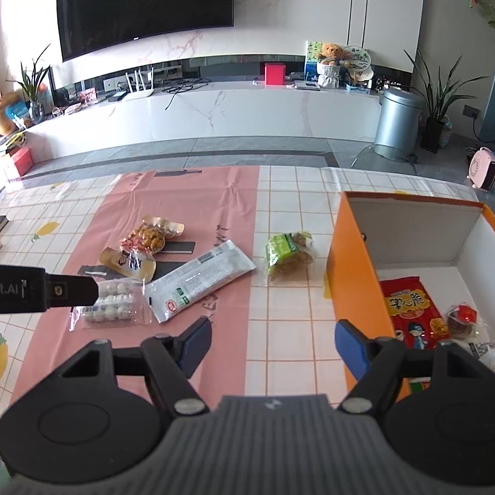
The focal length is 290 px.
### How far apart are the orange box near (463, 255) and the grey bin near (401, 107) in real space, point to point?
I get 1302 millimetres.

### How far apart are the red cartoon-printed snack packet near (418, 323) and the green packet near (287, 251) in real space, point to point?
I get 173 millimetres.

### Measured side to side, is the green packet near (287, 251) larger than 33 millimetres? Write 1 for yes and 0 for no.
1

